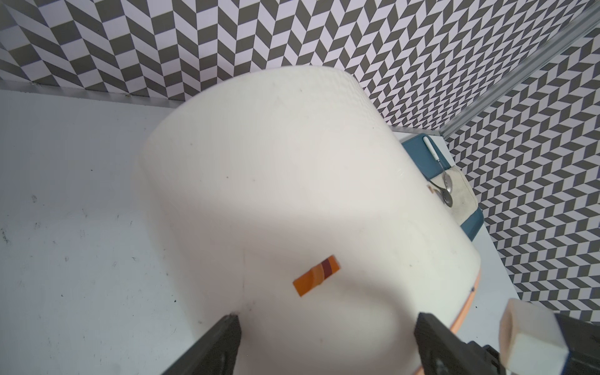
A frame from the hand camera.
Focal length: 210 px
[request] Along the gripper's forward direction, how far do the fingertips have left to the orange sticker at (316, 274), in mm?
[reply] 10 mm
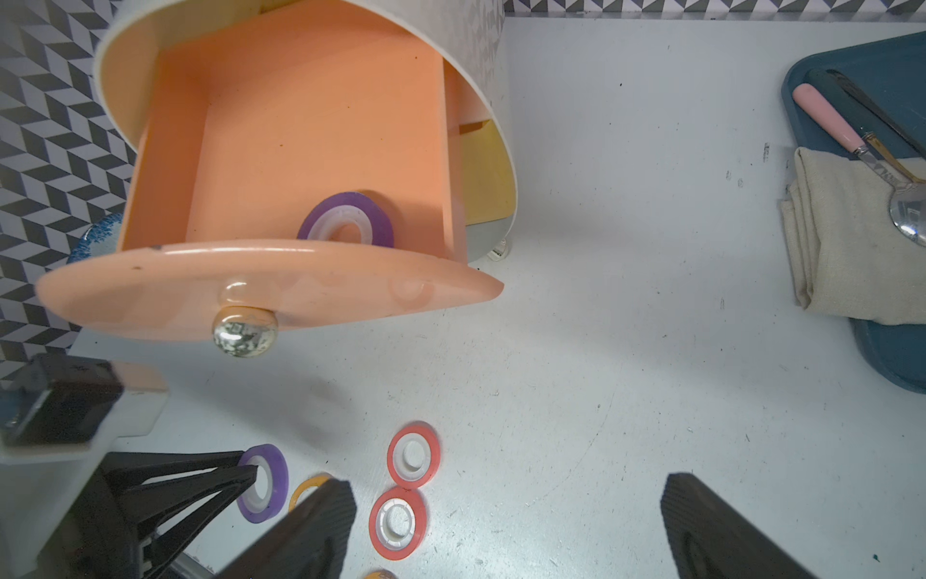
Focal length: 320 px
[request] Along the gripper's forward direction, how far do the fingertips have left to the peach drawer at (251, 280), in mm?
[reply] 38 mm
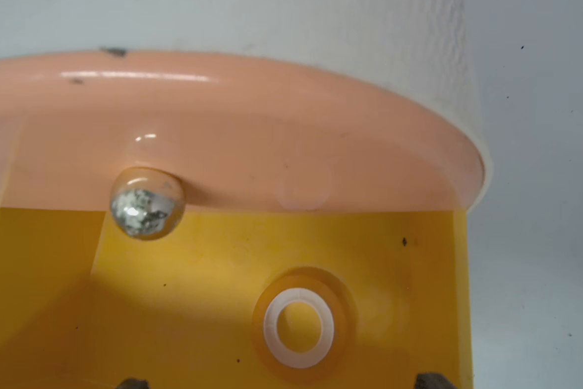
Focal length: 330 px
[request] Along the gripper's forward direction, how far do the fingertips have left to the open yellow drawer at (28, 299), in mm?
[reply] 79 mm
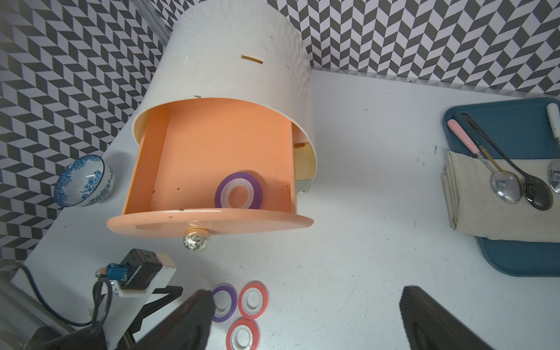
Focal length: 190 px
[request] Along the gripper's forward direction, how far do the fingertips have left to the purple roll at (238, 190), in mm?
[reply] 130 mm
